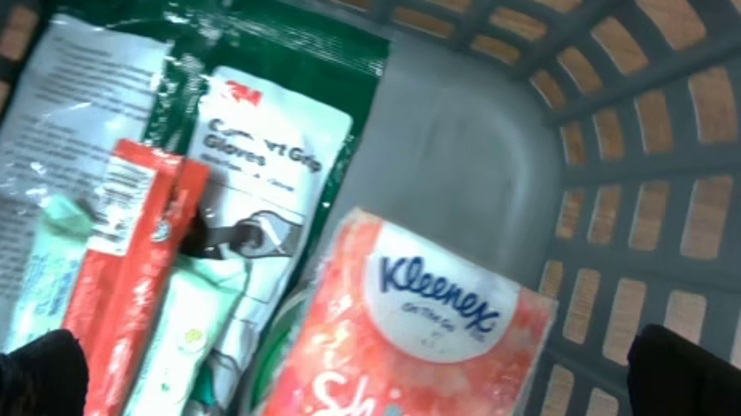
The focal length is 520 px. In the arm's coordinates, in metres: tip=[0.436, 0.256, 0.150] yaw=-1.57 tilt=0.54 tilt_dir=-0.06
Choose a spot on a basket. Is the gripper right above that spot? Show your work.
Basket: pixel (626, 18)
Going straight down, the gripper lands at: (350, 332)
Error right in the picture ≈ 0.080 m
Error up in the picture ≈ 0.084 m
Picture right, in the arm's axes = (cos(yaw), sin(yaw)) = (cos(-1.57), sin(-1.57)) = (0.001, -1.000)
Picture up, in the arm's axes = (-sin(yaw), cos(yaw)) = (1.000, 0.001)
Move = error right × picture right + error up × picture up = 0.080 × (0.001, -1.000) + 0.084 × (1.000, 0.001) = (0.084, -0.080) m
New position = tip + move = (0.436, 0.256) + (0.084, -0.080) = (0.520, 0.176) m
Length of the move = √(0.084² + (-0.080)²) = 0.116 m
Lined up (within 0.02 m)? 0.116 ≥ 0.02, so no
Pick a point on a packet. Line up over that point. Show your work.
Packet: pixel (401, 387)
Going straight down, the gripper lands at: (350, 332)
Error right in the picture ≈ 0.012 m
Error up in the picture ≈ -0.012 m
Picture right, in the arm's axes = (cos(yaw), sin(yaw)) = (cos(-1.57), sin(-1.57)) = (0.001, -1.000)
Picture up, in the arm's axes = (-sin(yaw), cos(yaw)) = (1.000, 0.001)
Move = error right × picture right + error up × picture up = 0.012 × (0.001, -1.000) + (-0.012) × (1.000, 0.001) = (-0.012, -0.012) m
New position = tip + move = (0.436, 0.256) + (-0.012, -0.012) = (0.424, 0.244) m
Length of the move = √((-0.012)² + (-0.012)²) = 0.017 m
Lined up to begin with (within 0.02 m)? 0.017 < 0.02, so yes
